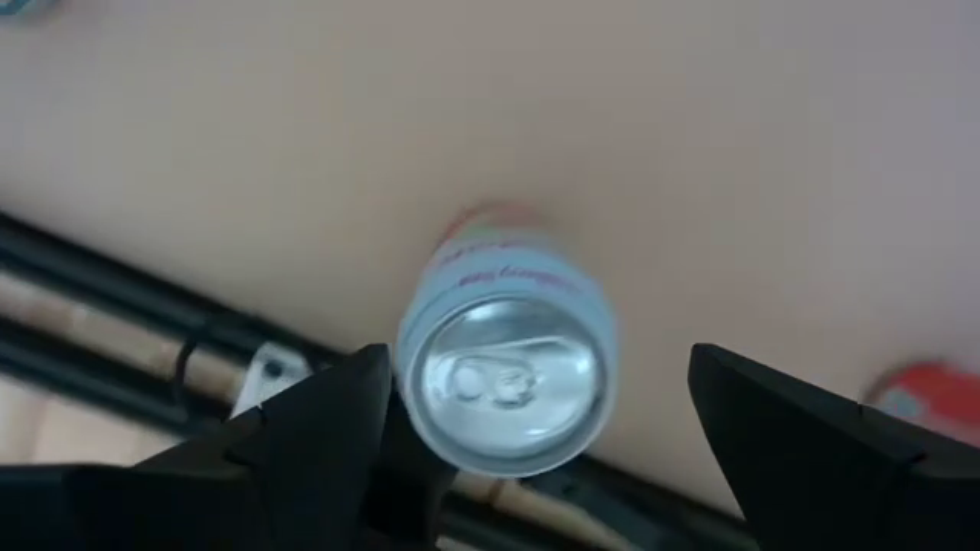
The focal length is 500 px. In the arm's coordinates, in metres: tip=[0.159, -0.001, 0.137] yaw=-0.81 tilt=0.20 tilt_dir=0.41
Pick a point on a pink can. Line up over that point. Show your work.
Pink can: pixel (503, 363)
Spot straight below the gripper: (523, 330)
Offset right in the image ~ -0.006 m
Offset up in the image ~ -0.009 m
Image right, in the arm's axes = (cos(yaw), sin(yaw)) = (cos(-0.81), sin(-0.81)) = (0.689, -0.724)
Image up, in the arm's axes = (-sin(yaw), cos(yaw)) = (0.724, 0.689)
Move = offset right * image right + offset up * image up = -0.006 * (0.689, -0.724) + (-0.009) * (0.724, 0.689) = (-0.011, -0.002) m
New position = tip + move = (0.159, -0.001) + (-0.011, -0.002) = (0.148, -0.003) m
Length of the move = sqrt((-0.011)**2 + (-0.002)**2) = 0.011 m
Lined up already (within 0.02 m)? 0.011 < 0.02, so yes
